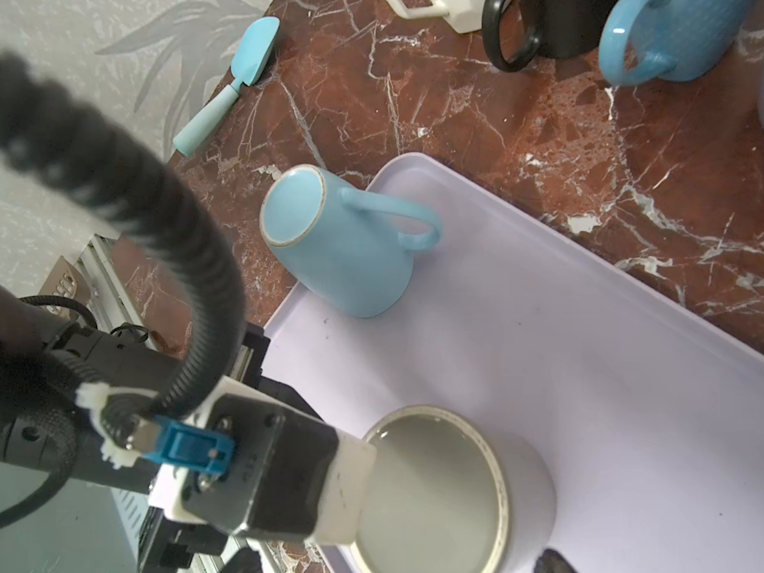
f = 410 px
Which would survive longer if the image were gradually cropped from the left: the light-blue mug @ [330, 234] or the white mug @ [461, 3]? the white mug
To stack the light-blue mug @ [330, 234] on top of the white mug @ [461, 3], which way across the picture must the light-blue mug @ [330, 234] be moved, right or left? right
